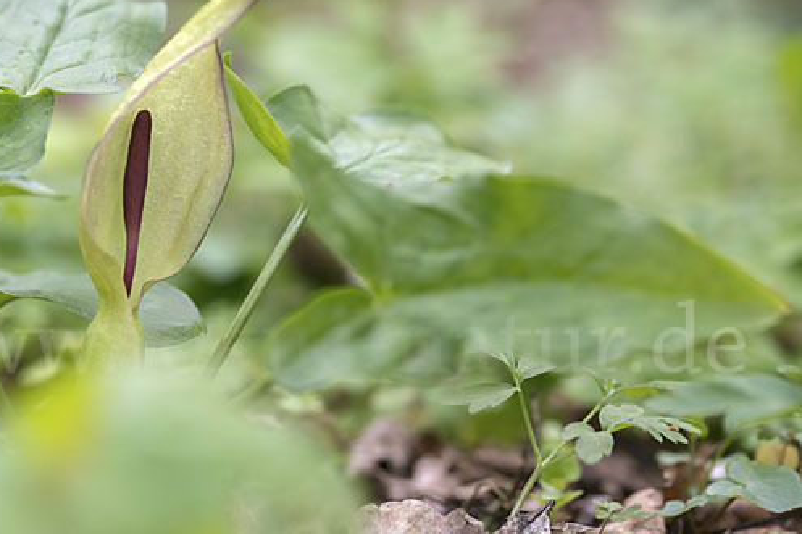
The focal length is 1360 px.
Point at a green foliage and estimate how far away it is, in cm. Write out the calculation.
Pixel: (481, 258)
Opposite edges: (317, 229), (781, 307)
Size in the image = √((781 - 317)² + (307 - 229)²) = 471 px
True size ≈ 18.4 cm
Depth = focal length × true size / size in the image = 1360 × 18.4 / 471 = 53.1 cm
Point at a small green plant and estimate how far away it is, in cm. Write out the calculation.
Pixel: (576, 429)
Opposite edges: (438, 397), (696, 433)
Size in the image = √((696 - 438)² + (433 - 397)²) = 260 px
True size ≈ 8.8 cm
Depth = focal length × true size / size in the image = 1360 × 8.8 / 260 = 46.0 cm
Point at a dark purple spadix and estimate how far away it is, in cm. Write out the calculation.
Pixel: (136, 189)
Opposite edges: (128, 294), (142, 110)
Size in the image = √((142 - 128)² + (294 - 110)²) = 185 px
True size ≈ 6.3 cm
Depth = focal length × true size / size in the image = 1360 × 6.3 / 185 = 46.3 cm
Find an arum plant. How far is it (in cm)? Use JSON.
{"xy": [160, 171], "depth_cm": 47.3}
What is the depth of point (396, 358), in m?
0.521
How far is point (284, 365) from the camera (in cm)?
51.0
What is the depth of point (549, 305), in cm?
53.1
